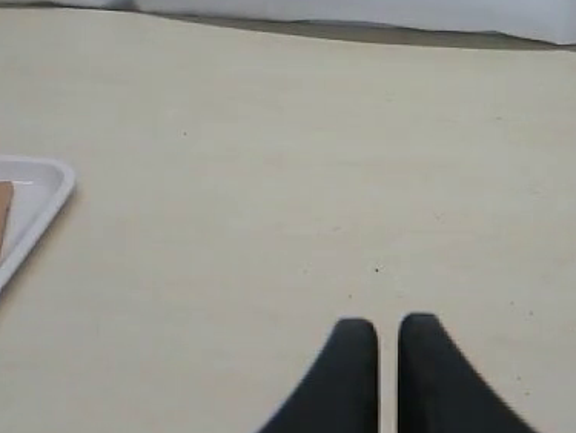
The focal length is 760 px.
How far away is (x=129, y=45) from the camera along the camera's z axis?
670 millimetres

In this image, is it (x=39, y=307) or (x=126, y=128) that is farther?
(x=126, y=128)

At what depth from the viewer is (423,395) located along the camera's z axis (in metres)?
0.089

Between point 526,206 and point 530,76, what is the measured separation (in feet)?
0.625

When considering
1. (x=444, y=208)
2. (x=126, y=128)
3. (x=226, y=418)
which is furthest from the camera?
(x=126, y=128)

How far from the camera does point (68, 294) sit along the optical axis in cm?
41.2

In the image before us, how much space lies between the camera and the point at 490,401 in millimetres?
87

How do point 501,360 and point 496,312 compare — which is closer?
point 501,360

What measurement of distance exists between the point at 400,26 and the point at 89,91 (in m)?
0.270

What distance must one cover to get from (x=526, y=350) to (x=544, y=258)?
0.245ft

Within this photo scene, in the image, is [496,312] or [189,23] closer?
[496,312]

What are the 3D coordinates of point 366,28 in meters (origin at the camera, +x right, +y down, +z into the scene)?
(0.072, -0.173, 0.686)

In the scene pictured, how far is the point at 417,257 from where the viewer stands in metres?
0.424

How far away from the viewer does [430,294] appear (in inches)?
15.70

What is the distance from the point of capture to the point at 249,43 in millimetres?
671

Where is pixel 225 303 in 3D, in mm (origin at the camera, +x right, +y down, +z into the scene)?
(-32, 45, 401)

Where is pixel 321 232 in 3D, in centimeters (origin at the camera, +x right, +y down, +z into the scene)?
(2.0, 1.0, 44.5)

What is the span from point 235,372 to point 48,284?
0.122 metres

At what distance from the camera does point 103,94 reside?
597 mm

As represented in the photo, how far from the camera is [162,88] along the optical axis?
60.4cm

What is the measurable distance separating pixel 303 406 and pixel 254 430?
25.7 cm

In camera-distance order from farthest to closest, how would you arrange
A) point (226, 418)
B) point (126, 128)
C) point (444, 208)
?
point (126, 128)
point (444, 208)
point (226, 418)

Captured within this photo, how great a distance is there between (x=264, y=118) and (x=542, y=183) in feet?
0.672
